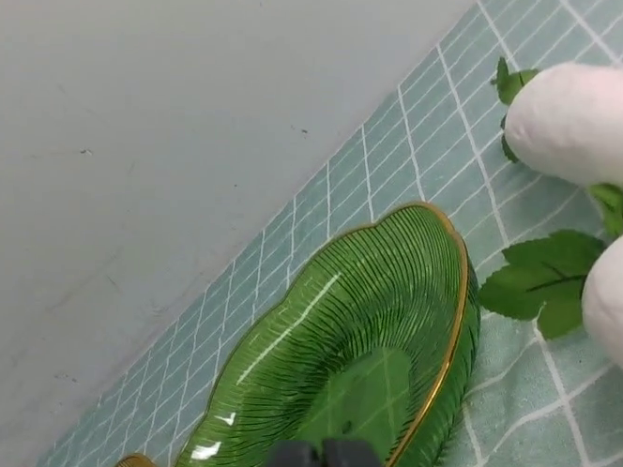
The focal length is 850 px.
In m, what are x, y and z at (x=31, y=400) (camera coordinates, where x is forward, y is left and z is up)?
(0.971, 0.324, -0.194)

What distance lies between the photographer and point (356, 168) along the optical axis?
2.408 ft

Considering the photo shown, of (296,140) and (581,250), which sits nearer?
(581,250)

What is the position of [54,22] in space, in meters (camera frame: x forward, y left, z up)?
(0.750, 0.223, 0.183)

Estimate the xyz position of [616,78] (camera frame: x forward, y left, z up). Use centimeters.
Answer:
(38.1, -13.3, 6.7)

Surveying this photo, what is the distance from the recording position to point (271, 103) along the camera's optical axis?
0.792 meters

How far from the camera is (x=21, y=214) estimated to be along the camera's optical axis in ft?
2.778

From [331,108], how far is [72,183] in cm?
26.3

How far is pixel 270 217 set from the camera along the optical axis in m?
0.850

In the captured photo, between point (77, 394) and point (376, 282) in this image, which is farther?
point (77, 394)

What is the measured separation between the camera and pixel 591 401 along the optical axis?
33.5 cm

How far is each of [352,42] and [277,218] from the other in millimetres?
181

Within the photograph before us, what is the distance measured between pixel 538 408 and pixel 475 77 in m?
0.341

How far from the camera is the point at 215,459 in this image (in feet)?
1.718

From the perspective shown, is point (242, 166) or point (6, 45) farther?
point (242, 166)

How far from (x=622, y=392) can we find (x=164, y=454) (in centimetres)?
44.3

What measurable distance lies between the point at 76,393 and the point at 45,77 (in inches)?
14.91

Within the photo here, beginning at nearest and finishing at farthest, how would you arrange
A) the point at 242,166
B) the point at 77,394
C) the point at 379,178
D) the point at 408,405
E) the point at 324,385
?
the point at 408,405
the point at 324,385
the point at 379,178
the point at 242,166
the point at 77,394

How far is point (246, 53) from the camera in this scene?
0.767 m

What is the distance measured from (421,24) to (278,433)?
40.0cm

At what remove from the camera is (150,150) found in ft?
2.671

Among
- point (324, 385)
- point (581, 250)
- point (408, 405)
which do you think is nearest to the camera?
point (581, 250)

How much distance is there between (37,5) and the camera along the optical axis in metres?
0.742
